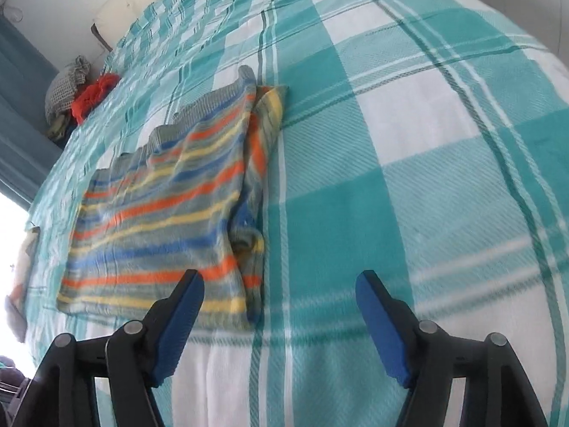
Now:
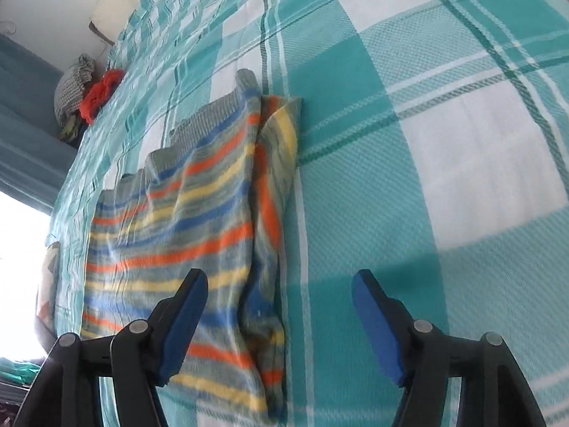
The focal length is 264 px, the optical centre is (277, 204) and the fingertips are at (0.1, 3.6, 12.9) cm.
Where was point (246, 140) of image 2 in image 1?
[244, 110]
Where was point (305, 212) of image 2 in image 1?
[285, 157]
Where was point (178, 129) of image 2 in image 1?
[182, 111]
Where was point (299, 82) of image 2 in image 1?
[286, 76]
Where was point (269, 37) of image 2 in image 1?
[266, 47]
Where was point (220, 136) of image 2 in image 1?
[220, 113]
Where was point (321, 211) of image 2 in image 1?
[297, 155]
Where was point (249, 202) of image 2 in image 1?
[243, 148]
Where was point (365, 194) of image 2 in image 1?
[329, 140]
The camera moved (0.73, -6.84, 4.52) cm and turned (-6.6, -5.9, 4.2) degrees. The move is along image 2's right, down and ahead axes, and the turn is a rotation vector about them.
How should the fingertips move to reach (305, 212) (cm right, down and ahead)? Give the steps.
Same point in image 1: (285, 157)
Lens distortion: small
Corrected for the turn = (285, 157) rotated by (6.6, 5.9, -4.2) degrees = (308, 123)
Shift in y = 123 − 212 = -89 px
Pixels from centre = 123 − 204 = -81 px
Depth = (focal length × move down − pixels from centre × move ahead) ÷ shift = (264 × (-6.84) − (-81) × 4.52) ÷ (-89) = (-1805.76 − (-366.12)) ÷ (-89) = -1439.64 ÷ (-89) = 16.2 cm
Right of the camera = (x − centre x) × depth ÷ focal length = (305 − 277) × 16.2 ÷ 264 = 1.7 cm
Down from the camera = (y − centre y) × depth ÷ focal length = (212 − 204) × 16.2 ÷ 264 = 0.5 cm
From the fingertips = (right, down, depth) − fingertips = (1.7, 0.5, 16.2) − (0.1, 3.6, 12.9) = (1.6, -3.1, 3.3) cm
Would the fingertips close on that exact spot? no
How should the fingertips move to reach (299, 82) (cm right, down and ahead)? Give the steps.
Same point in image 1: (286, 76)
Lens distortion: too large to triangulate
Estimated depth ≈ 19.4 cm
Right of the camera ≈ 1.7 cm
Down from the camera ≈ -9.7 cm
From the fingertips = (right, down, depth) − fingertips = (1.7, -9.7, 19.4) − (0.1, 3.6, 12.9) = (1.6, -13.3, 6.5) cm
Would the fingertips close on that exact spot? no
